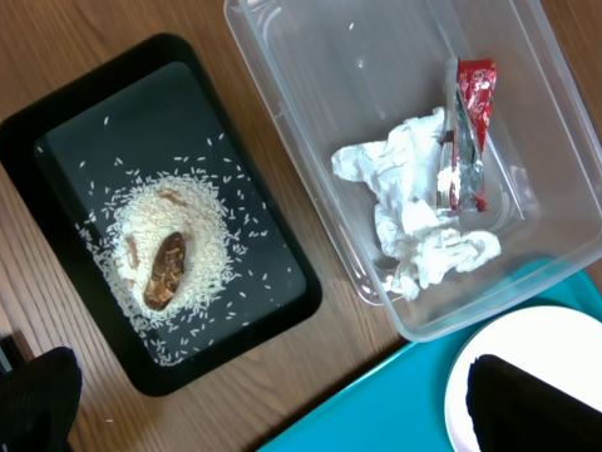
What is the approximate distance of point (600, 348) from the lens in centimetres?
41.3

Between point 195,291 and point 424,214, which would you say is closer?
point 424,214

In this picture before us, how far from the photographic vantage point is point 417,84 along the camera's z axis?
38.6cm

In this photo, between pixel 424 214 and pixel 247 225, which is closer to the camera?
pixel 424 214

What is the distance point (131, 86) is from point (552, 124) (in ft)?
1.157

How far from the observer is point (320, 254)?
0.390 m

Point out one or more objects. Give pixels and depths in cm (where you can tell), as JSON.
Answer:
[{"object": "crumpled napkin", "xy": [413, 214], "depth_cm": 34.4}, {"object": "black tray", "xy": [25, 139], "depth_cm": 34.5}, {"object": "red wrapper", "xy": [474, 114], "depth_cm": 34.5}, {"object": "clear tub", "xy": [576, 165]}]

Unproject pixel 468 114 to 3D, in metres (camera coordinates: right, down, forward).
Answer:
(0.137, -0.092, 0.344)

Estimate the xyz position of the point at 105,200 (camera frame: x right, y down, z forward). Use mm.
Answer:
(-179, -24, 363)

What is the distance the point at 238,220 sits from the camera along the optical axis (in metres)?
0.378

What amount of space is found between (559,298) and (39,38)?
1.800 feet

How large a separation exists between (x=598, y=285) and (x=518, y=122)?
0.192 metres

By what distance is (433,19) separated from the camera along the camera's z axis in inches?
15.12

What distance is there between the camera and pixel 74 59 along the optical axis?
1.158ft

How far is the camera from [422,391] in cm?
40.7

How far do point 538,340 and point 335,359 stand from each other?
0.199 metres

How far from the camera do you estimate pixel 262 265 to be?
38.4 centimetres

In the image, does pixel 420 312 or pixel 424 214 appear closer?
pixel 424 214
